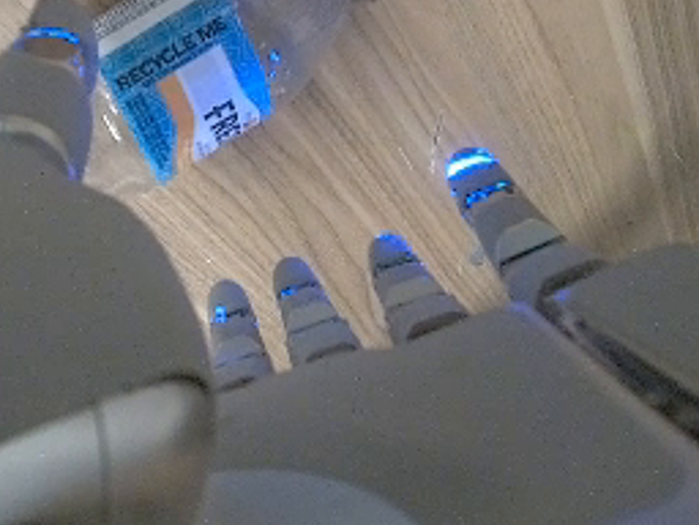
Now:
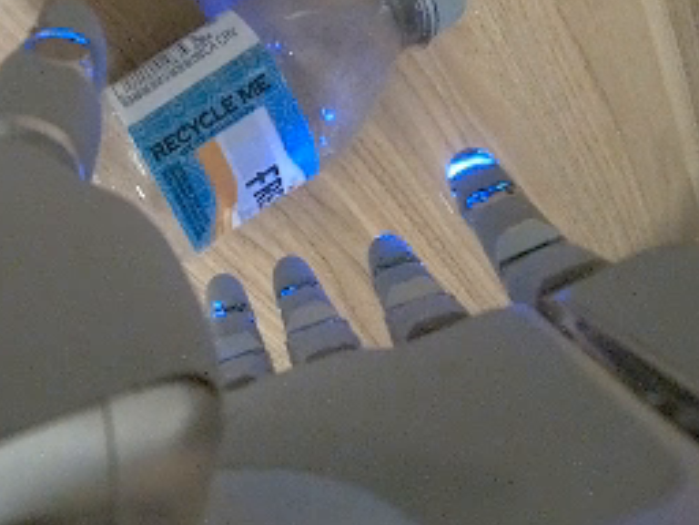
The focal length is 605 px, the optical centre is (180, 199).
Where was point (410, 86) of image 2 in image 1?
[367, 38]
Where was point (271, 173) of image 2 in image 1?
[227, 108]
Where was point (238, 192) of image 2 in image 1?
[197, 125]
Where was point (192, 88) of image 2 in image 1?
[155, 27]
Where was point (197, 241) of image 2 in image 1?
[160, 171]
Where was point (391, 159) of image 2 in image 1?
[348, 108]
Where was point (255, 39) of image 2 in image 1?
out of view
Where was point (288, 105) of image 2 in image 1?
[243, 45]
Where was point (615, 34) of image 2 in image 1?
[567, 1]
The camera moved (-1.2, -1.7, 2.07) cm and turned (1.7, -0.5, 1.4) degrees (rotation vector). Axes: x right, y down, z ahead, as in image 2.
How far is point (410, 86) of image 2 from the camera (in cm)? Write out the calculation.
In image 1: (367, 38)
Lens distortion: small, but non-square pixels can throw off triangulation
Depth by eye ≈ 28.8 cm
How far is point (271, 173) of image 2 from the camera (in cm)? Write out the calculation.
In image 1: (227, 108)
Lens distortion: small, but non-square pixels can throw off triangulation
Depth by eye ≈ 20.1 cm
